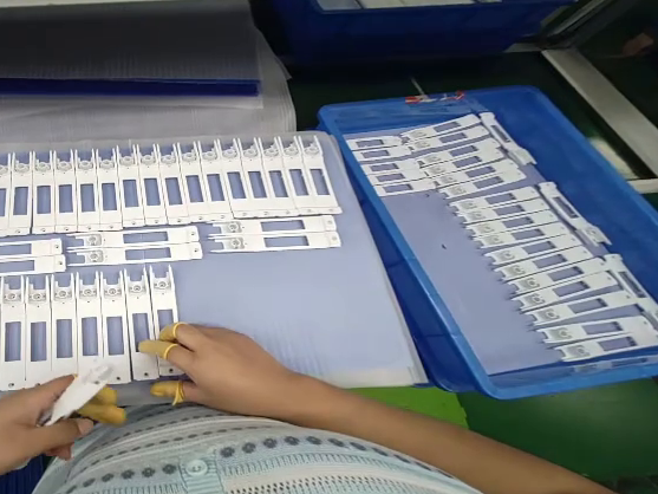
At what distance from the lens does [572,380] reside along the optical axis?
595 mm

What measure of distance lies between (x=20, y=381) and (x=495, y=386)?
505 millimetres

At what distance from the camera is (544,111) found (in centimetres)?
79.9

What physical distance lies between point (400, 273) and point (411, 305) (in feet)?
0.189

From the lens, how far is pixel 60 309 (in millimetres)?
298

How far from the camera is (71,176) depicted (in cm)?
35.3

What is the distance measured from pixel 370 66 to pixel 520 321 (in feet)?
2.652

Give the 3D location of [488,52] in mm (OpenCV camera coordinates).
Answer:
(322, -597, 1127)

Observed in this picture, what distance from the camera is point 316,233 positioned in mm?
455

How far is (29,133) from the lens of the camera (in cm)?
38.8

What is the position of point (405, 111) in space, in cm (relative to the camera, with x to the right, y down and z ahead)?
(11.0, -30.3, 75.7)

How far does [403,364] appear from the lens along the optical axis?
446 millimetres

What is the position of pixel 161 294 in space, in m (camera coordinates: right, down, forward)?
(-0.157, 0.065, 0.351)

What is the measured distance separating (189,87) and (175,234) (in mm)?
331

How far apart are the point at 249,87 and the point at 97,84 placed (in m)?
0.226

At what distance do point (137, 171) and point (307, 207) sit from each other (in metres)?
0.205

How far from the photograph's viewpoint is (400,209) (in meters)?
0.698

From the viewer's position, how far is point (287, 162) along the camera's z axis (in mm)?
483
